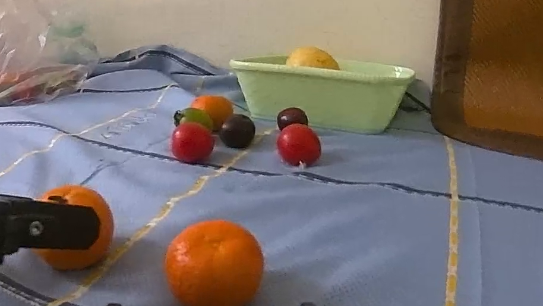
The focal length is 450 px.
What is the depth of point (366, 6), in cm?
45.2
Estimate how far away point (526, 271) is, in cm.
17.9
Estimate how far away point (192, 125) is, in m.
0.306
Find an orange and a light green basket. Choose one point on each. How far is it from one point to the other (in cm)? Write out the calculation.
Orange: at (214, 265), depth: about 16.2 cm
Light green basket: at (356, 98), depth: about 35.2 cm
Offset in the image plane: about 16.8 cm
Depth offset = 35.2 - 16.2 = 19.0 cm
Distance = sqrt(offset in the image plane^2 + depth offset^2) = sqrt(16.8^2 + 19.0^2) = 25.4 cm
